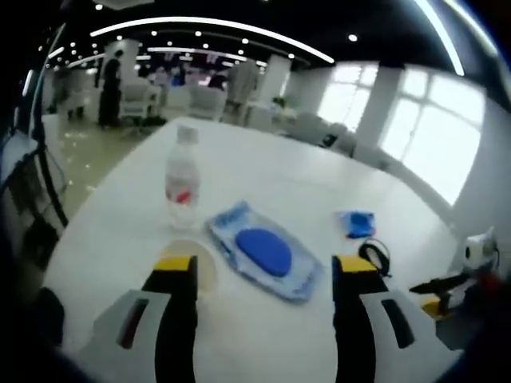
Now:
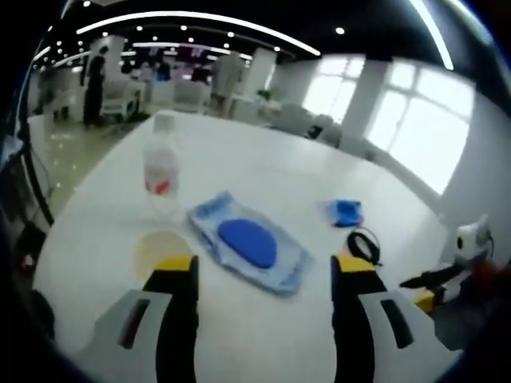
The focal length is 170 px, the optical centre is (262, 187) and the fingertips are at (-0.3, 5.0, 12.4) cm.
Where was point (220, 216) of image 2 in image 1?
[237, 226]
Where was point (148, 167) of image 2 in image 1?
[171, 177]
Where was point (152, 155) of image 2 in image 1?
[174, 165]
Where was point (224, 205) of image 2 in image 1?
[242, 215]
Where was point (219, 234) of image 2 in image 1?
[236, 242]
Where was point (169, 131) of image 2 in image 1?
[192, 143]
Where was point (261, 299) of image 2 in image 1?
[274, 306]
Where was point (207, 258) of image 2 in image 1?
[224, 266]
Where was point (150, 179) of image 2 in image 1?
[171, 188]
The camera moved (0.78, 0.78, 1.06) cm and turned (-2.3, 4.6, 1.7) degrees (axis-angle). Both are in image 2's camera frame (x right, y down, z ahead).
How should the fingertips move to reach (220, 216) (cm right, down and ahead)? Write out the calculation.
Same point in image 1: (237, 226)
Lens distortion: small
Corrected for the turn = (237, 226) rotated by (2.3, -4.6, -1.7) degrees = (224, 220)
Disparity in x = 224 - 220 = 4 px, too small to triangulate
Depth ≈ 28.8 cm
Right of the camera ≈ -7.4 cm
Down from the camera ≈ 5.2 cm
From the fingertips = (right, down, depth) - fingertips = (-7.4, 5.2, 28.8) - (-0.3, 5.0, 12.4) = (-7.1, 0.2, 16.4) cm
Between the fingers? no
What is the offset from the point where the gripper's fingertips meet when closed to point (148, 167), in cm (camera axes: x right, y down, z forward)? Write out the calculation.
Same point in image 1: (171, 177)
Lens distortion: too large to triangulate
Depth ≈ 18.6 cm
Right of the camera ≈ -14.9 cm
Down from the camera ≈ -2.6 cm
From the fingertips = (right, down, depth) - fingertips = (-14.9, -2.6, 18.6) - (-0.3, 5.0, 12.4) = (-14.6, -7.6, 6.2) cm
Between the fingers? no
